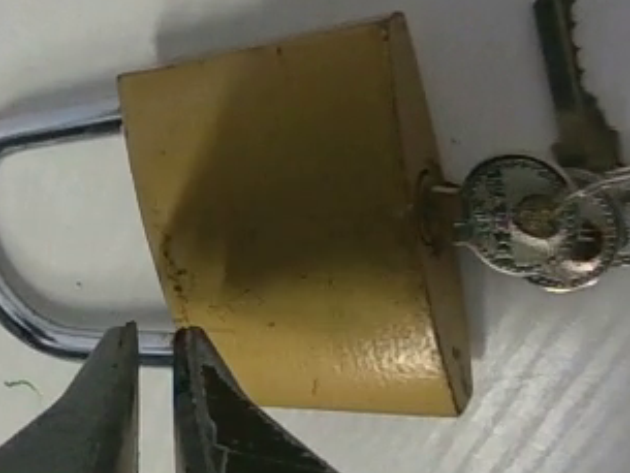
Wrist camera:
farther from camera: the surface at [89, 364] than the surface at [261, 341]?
nope
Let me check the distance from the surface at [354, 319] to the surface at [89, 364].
about 5cm
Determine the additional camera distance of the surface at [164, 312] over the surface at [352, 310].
about 4cm
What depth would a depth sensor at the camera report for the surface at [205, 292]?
about 16cm
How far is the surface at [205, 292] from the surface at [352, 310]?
about 3cm
